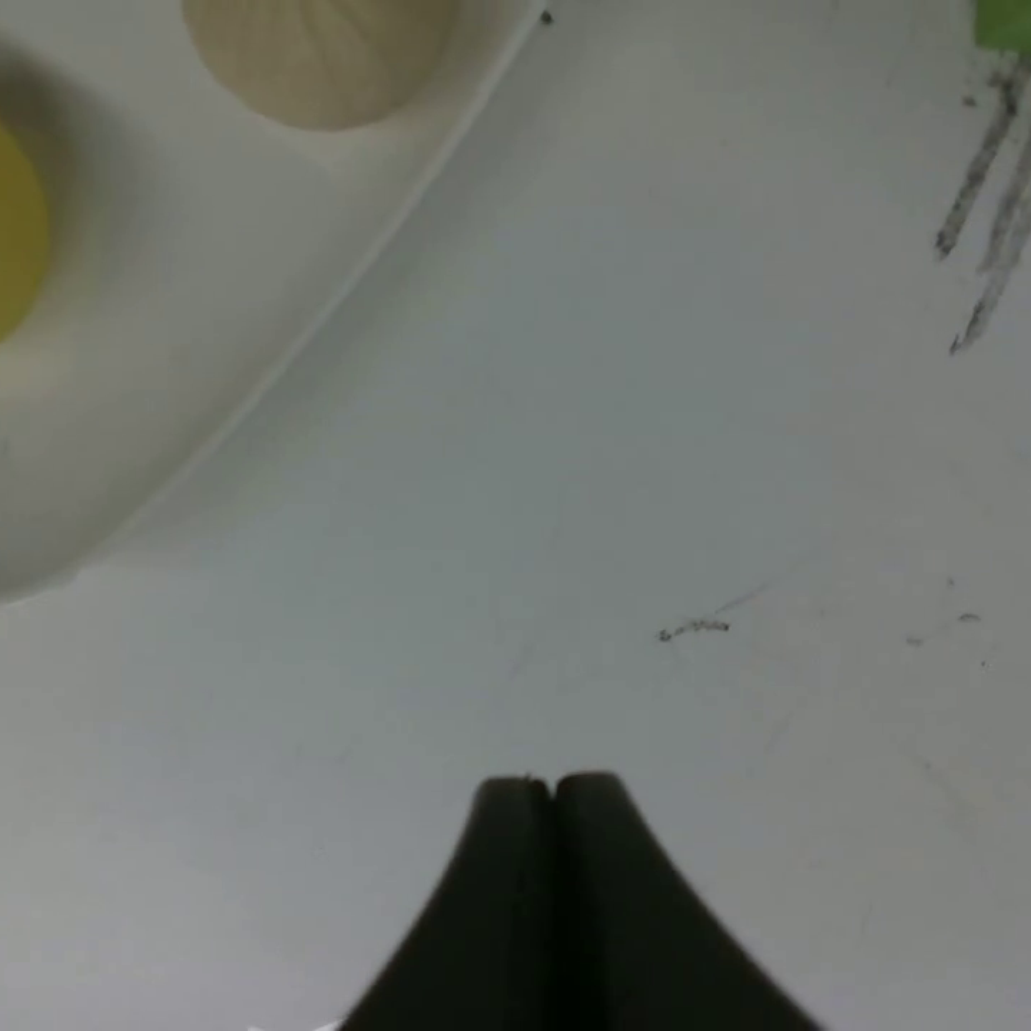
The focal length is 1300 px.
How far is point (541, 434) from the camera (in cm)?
28.6
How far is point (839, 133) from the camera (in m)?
0.27
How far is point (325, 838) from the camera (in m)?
0.30
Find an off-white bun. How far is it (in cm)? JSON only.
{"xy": [322, 62], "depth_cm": 23.9}
